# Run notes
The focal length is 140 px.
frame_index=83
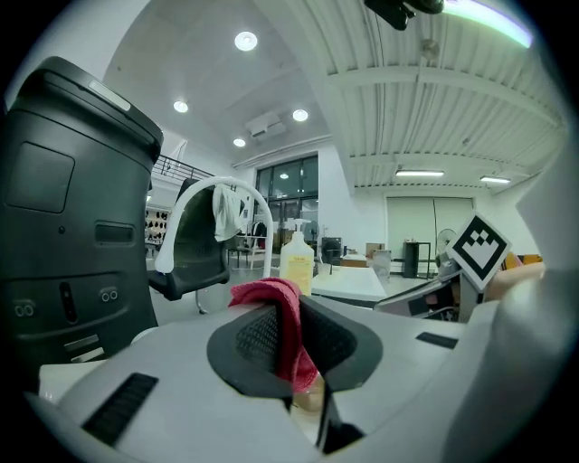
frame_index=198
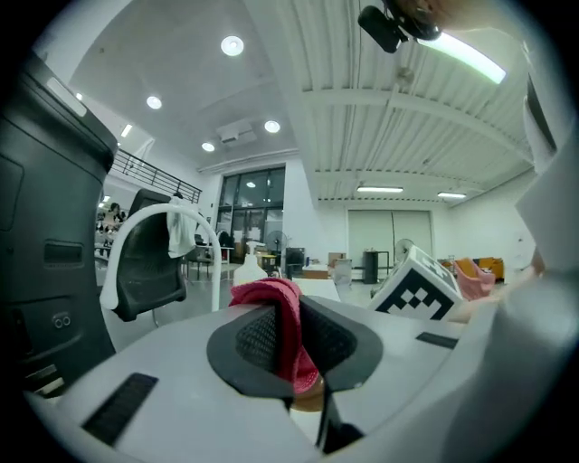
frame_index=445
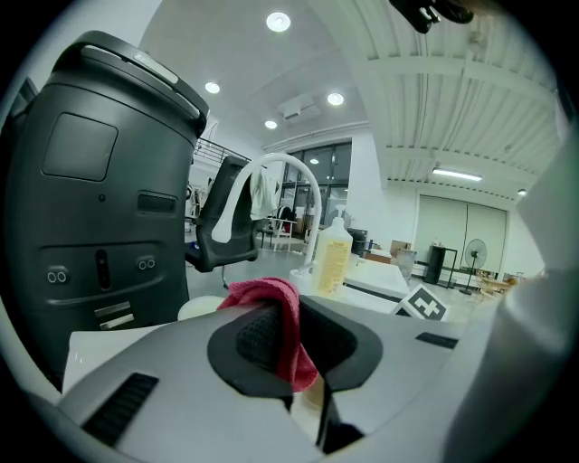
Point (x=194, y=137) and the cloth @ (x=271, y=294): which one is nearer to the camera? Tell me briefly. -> Should be the cloth @ (x=271, y=294).
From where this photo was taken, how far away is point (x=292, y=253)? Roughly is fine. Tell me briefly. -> 3.4m or so.
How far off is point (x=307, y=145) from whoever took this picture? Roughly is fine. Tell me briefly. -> About 5.5m from the camera.
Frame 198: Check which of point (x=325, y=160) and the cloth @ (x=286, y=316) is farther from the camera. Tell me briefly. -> point (x=325, y=160)
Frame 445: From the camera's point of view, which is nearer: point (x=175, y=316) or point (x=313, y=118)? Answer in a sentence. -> It's point (x=175, y=316).
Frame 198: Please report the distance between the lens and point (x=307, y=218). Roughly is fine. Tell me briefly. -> 5.1m from the camera.
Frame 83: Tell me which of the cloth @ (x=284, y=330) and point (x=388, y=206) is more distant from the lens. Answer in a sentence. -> Point (x=388, y=206) is the farther one.
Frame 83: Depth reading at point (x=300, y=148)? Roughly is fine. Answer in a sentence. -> I'd say 5.4m.
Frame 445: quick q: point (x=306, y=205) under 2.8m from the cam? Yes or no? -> No
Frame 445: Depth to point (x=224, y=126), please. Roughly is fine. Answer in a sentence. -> It's about 4.4m away.
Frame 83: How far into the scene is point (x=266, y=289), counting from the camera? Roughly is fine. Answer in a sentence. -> The camera is 0.1m from point (x=266, y=289).
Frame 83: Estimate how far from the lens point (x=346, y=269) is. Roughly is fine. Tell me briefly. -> Roughly 1.2m from the viewpoint.
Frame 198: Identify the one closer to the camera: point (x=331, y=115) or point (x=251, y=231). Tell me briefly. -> Should be point (x=331, y=115).
